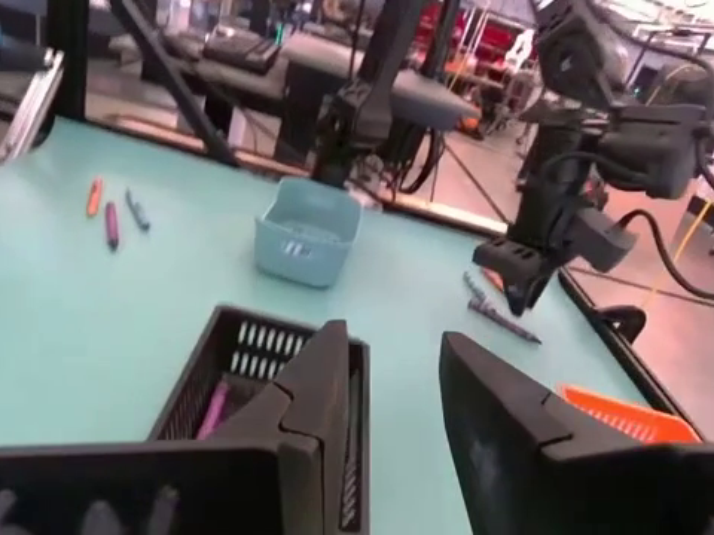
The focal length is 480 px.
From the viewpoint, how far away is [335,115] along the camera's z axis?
2.103 ft

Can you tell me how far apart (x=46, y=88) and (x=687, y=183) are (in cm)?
68.8

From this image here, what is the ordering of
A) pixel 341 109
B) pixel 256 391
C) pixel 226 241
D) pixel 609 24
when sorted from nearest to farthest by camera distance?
pixel 256 391 → pixel 609 24 → pixel 226 241 → pixel 341 109

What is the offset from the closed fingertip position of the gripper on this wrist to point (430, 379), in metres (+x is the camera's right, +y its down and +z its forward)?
(0.055, 0.080, 0.314)

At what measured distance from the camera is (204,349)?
299mm

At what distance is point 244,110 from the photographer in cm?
100.2

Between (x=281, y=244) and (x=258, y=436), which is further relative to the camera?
(x=281, y=244)

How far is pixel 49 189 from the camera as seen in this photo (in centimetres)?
50.1

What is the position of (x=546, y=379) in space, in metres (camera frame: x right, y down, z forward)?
(0.189, 0.112, 0.480)

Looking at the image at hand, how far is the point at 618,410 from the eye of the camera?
0.37m

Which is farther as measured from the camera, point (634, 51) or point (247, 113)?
point (247, 113)

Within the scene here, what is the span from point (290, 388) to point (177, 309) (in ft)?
1.18

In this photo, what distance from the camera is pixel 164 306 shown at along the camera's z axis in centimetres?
40.0

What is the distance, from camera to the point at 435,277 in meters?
0.61

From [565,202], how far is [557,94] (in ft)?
0.34

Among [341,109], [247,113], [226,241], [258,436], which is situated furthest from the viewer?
[247,113]

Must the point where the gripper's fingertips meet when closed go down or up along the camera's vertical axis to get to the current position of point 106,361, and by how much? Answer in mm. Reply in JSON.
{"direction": "down", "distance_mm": 47}

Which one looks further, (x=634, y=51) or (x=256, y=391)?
(x=634, y=51)

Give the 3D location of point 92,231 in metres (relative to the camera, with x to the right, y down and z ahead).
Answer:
(-0.257, -0.035, 0.464)

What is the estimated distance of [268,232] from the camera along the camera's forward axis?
0.47 m

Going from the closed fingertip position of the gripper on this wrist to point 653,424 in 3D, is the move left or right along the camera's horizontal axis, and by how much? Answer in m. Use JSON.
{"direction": "right", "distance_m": 0.223}

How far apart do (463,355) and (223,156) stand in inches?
24.71

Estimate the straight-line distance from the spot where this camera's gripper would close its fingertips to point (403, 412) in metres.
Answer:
0.28

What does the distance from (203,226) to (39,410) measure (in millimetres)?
286

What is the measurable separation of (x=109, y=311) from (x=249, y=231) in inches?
8.30

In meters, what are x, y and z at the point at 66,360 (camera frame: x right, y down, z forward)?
(-0.196, 0.063, 0.321)

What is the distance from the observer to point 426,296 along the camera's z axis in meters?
0.56
